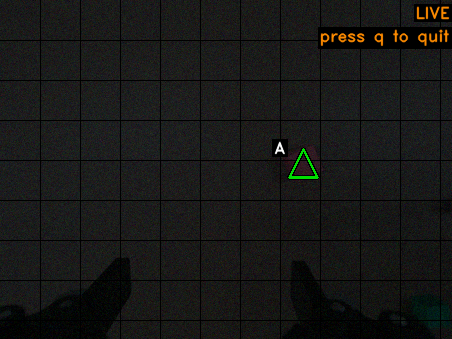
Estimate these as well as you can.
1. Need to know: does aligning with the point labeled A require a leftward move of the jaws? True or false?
false
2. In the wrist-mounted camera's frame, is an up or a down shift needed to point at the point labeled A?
up
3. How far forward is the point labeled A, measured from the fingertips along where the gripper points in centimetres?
approx. 41.3 cm
